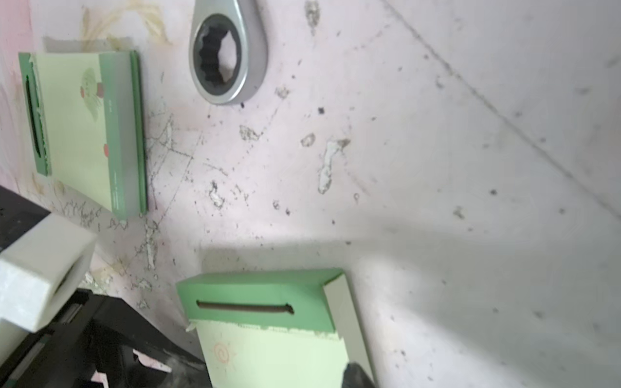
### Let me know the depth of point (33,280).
roughly 98 mm

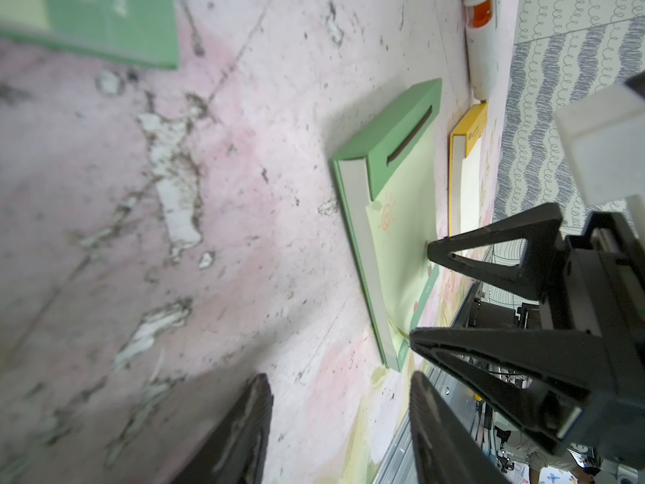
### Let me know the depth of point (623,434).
roughly 105 mm

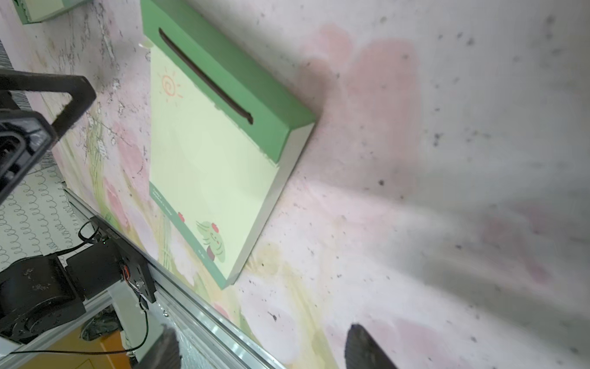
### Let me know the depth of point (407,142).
roughly 93 mm

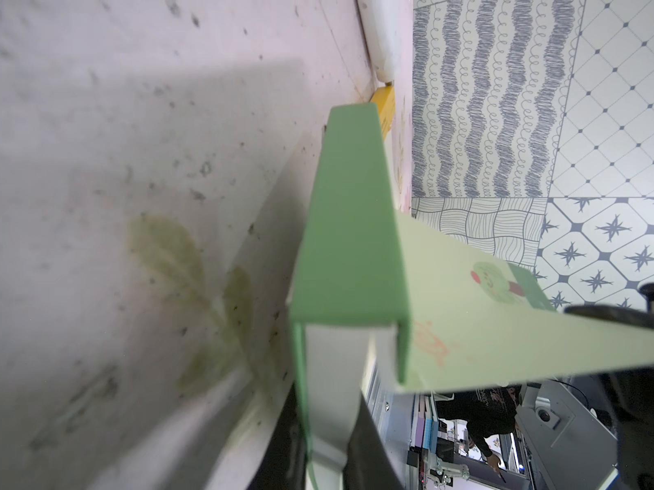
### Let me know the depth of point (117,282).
roughly 55 mm

